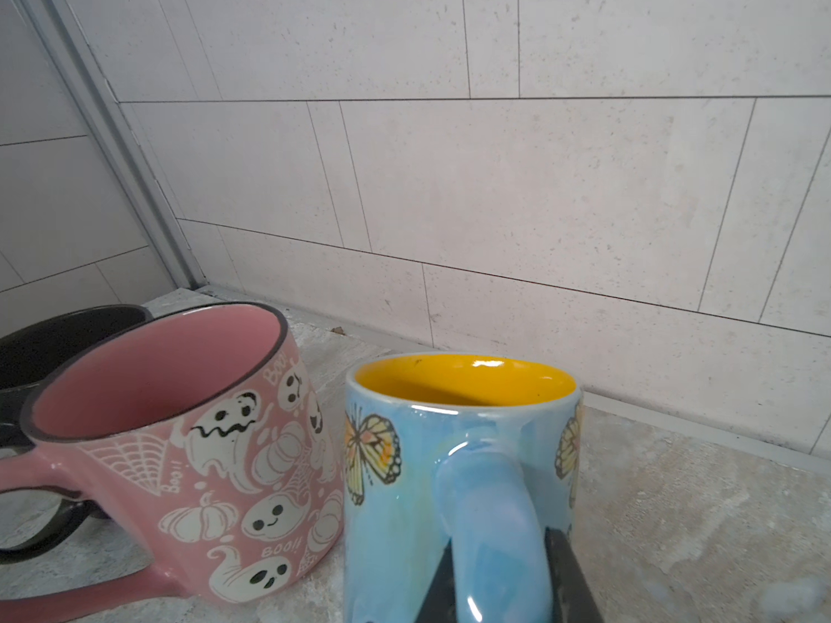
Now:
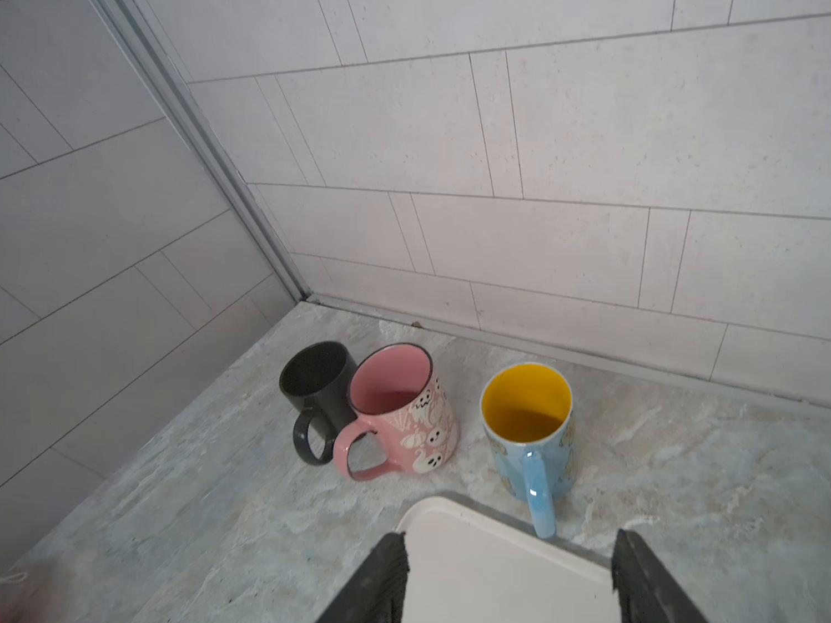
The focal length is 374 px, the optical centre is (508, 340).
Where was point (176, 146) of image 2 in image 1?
[0, 15]
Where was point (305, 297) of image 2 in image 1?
[194, 286]
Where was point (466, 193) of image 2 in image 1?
[425, 95]
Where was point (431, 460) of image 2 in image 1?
[260, 573]
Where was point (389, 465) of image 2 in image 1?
[151, 580]
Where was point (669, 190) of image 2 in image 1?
[807, 51]
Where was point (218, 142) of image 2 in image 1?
[80, 32]
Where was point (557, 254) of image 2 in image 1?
[567, 208]
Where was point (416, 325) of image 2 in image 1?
[337, 331]
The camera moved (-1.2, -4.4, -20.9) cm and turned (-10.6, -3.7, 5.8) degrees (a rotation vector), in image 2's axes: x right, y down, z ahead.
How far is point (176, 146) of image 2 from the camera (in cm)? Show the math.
Match in image 1: (0, 15)
Lens distortion: small, but non-square pixels can throw off triangulation
Depth ≈ 54.7 cm
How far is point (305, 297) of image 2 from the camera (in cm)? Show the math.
Match in image 1: (194, 286)
Lens distortion: small
Corrected for the turn = (194, 286) rotated by (10.6, 3.7, -5.8) degrees = (216, 249)
Disparity in x = 216 - 305 = -89 px
Pixels from centre = 216 - 508 = -292 px
Depth = (focal length * move right - pixels from centre * move ahead) / disparity = (374 * (-1.2) - (-292) * (-20.9)) / (-89) = (-448.8 - 6102.8) / (-89) = -6551.6 / (-89) = 73.6 cm
